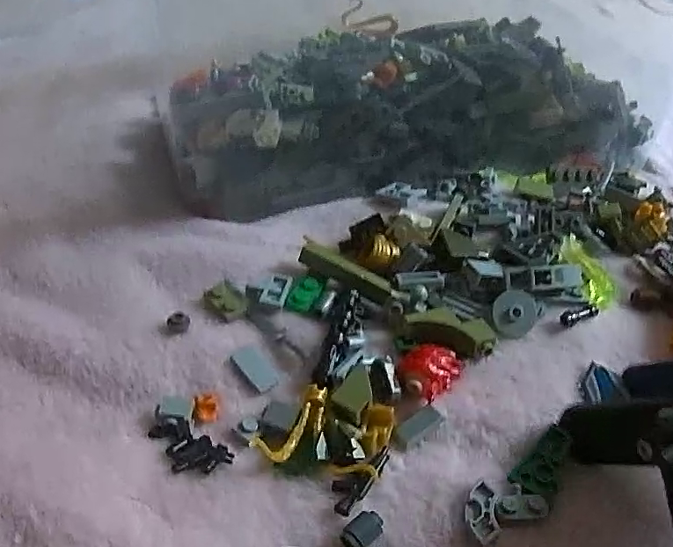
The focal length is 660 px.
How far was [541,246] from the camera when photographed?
0.810 feet

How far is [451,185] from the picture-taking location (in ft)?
0.936

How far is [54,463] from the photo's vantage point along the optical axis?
6.87 inches

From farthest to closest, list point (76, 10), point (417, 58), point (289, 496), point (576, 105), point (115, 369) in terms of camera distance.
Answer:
point (76, 10) → point (576, 105) → point (417, 58) → point (115, 369) → point (289, 496)

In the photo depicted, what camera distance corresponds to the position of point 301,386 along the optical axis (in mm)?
203

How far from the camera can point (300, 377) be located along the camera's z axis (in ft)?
0.675

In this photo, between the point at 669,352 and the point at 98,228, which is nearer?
the point at 669,352

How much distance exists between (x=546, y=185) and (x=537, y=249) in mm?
58

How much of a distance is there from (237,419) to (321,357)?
0.034 meters

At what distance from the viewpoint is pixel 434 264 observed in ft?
0.793

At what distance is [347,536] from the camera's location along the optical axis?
16.2 cm

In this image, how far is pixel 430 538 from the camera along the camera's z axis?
0.540 ft

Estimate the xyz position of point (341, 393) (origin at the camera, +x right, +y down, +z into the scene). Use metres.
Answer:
(0.002, 0.036, 0.194)

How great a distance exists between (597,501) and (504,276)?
8.6 cm

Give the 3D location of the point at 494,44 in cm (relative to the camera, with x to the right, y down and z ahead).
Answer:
(6.3, -9.6, 25.5)

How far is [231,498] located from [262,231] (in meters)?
0.120

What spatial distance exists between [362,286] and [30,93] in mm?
285

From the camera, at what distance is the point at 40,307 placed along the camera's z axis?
22.7 cm

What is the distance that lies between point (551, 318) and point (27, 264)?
0.668 feet

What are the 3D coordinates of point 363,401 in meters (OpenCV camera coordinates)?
(0.008, 0.038, 0.192)

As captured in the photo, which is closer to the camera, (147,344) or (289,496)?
(289,496)

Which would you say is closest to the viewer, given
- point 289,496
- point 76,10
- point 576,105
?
point 289,496

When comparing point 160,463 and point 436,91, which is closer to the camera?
point 160,463
